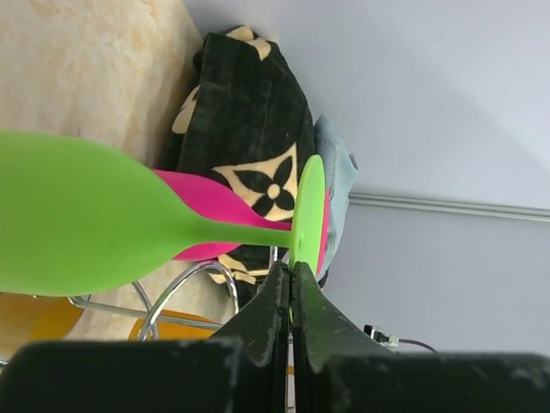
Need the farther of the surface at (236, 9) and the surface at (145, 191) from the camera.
the surface at (236, 9)

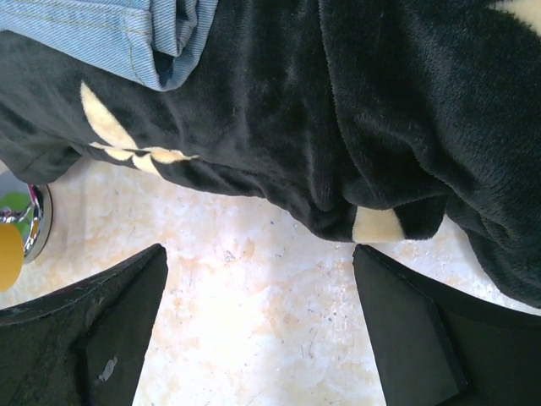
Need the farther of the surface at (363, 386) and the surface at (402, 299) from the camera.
the surface at (363, 386)

